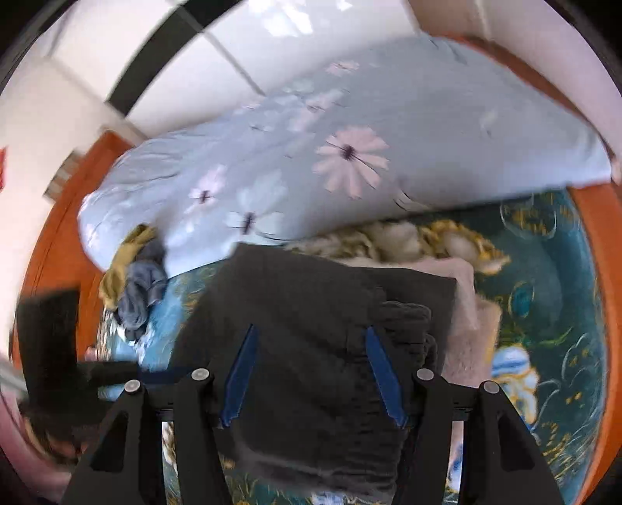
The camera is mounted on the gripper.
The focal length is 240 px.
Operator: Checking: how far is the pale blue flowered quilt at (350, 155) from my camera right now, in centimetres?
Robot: 35.5 cm
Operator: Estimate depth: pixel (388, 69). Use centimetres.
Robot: 46.4 cm
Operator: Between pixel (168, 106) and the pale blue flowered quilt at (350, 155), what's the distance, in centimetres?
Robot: 172.3 cm
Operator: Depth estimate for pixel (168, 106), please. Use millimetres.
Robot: 1231 mm
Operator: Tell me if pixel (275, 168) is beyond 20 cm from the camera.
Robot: Yes
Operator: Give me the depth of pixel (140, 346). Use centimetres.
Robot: 60.7 cm
